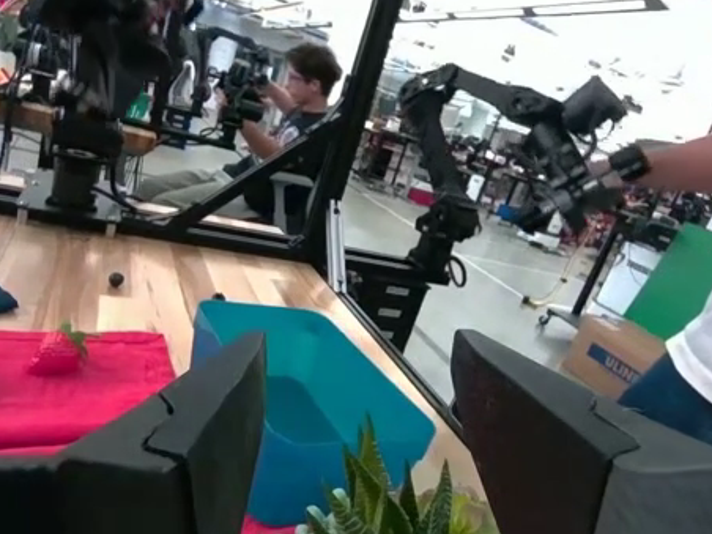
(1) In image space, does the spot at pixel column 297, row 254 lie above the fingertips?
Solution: yes
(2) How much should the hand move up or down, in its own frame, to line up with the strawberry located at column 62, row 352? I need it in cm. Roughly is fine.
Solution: down 14 centimeters
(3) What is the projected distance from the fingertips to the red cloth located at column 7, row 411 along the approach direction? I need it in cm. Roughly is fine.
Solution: 18 centimeters
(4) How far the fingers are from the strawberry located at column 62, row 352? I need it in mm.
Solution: 352 millimeters
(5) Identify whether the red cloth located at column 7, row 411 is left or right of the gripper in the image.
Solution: left
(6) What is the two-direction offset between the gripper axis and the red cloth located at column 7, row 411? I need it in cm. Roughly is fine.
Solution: left 22 centimeters, then down 15 centimeters
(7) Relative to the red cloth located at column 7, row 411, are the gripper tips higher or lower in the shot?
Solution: higher
